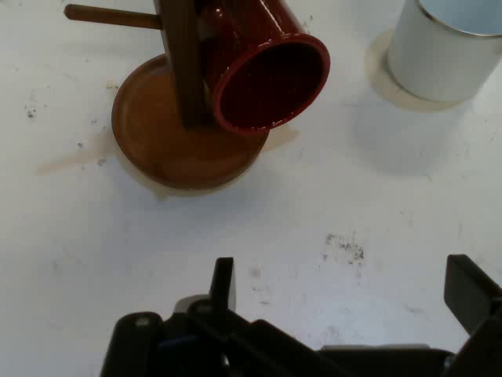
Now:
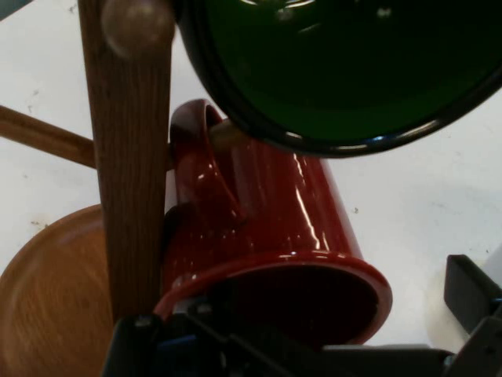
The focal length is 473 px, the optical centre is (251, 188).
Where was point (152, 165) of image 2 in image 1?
[191, 19]
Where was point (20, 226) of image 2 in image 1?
[102, 91]
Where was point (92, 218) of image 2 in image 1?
[145, 73]
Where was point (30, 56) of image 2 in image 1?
out of view
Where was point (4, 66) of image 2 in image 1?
out of view
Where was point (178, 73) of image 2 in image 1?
out of view
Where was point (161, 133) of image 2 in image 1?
out of view
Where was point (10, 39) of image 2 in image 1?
out of view
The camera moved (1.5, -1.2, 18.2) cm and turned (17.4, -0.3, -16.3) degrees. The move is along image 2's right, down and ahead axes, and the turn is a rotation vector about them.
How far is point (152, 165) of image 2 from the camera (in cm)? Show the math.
Match in image 1: (191, 19)
Lens distortion: small
Without the rotation = (191, 19) rotated by (-17.4, 0.3, 16.3) degrees = (224, 159)
Parallax in x = 224 − 152 = 72 px
Pixels from centre = 224 − 251 = -27 px
Depth = (focal length × move right − pixels from centre × move ahead) ÷ parallax = (473 × 1.5 − (-27) × 18.2) ÷ 72 = (709.5 − (-491.4)) ÷ 72 = 1200.9 ÷ 72 = 16.7 cm
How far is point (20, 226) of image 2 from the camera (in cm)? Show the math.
Match in image 1: (102, 91)
Lens distortion: small
Without the rotation = (102, 91) rotated by (-17.4, 0.3, 16.3) degrees = (121, 198)
Parallax in x = 121 − 20 = 101 px
Pixels from centre = 121 − 251 = -130 px
Depth = (focal length × move right − pixels from centre × move ahead) ÷ parallax = (473 × 1.5 − (-130) × 18.2) ÷ 101 = (709.5 − (-2366)) ÷ 101 = 3075.5 ÷ 101 = 30.5 cm
